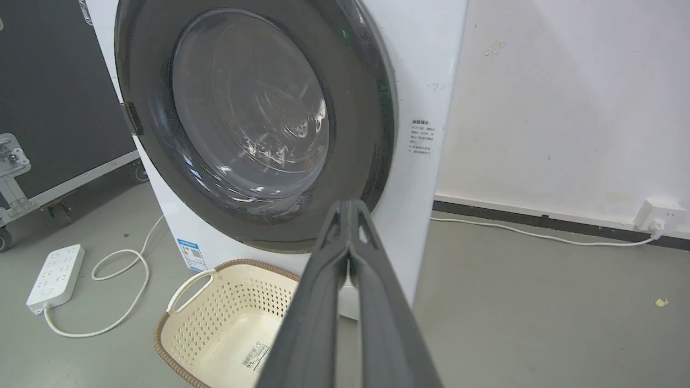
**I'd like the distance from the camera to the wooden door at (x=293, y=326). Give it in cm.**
I don't see the wooden door anywhere in the frame.

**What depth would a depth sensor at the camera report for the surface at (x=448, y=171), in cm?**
Approximately 92.4 cm.

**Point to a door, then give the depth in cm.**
(x=365, y=177), 36.8 cm

